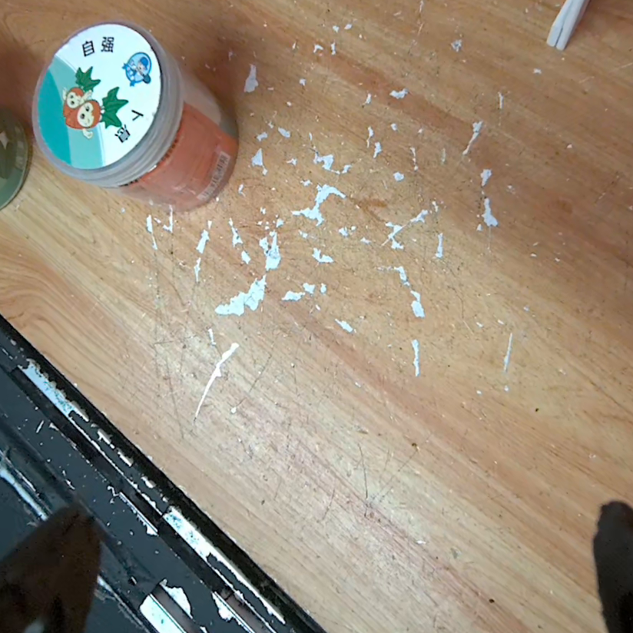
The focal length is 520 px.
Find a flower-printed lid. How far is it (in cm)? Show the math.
Location: (103, 76)
Endpoints: (73, 167), (125, 26)
Span in the image = √((125 - 73)² + (167 - 26)²) = 150 px
Physical span ≈ 7.5 cm
Distance = focal length × physical span / span in the image = 520 × 7.5 / 150 = 26.0 cm
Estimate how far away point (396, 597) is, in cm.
28.4
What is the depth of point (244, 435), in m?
0.317
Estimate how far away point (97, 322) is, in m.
0.352
